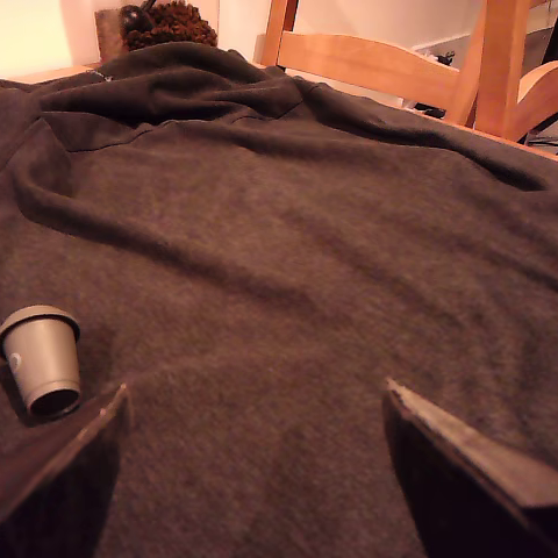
Is the capsule more than 6.6 centimetres in width?
Answer: Nope.
Length of the capsule (longest side)?
Answer: 5 centimetres.
